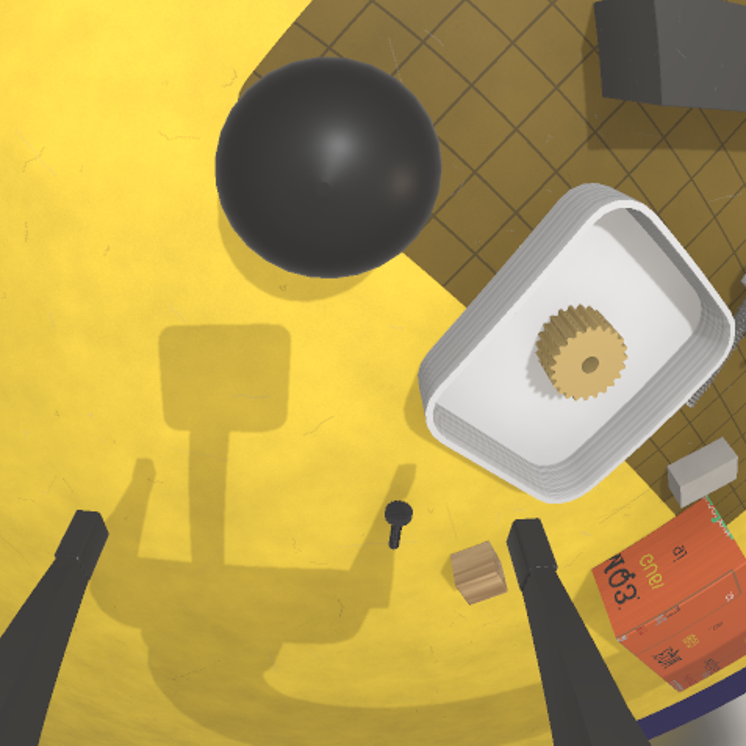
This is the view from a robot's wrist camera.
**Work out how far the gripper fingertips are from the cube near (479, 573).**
0.18 metres

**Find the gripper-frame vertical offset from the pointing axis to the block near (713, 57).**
0.13 metres up

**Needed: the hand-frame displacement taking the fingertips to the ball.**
0.01 metres to the right, then 0.08 metres up, then 0.03 metres forward

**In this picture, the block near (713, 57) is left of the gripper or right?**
Right

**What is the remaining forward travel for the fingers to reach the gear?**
0.08 metres

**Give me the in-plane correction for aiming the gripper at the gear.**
0.10 metres to the right, then 0.02 metres up

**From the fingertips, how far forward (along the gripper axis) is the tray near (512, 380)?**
0.10 metres

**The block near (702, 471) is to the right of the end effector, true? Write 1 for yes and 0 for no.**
1

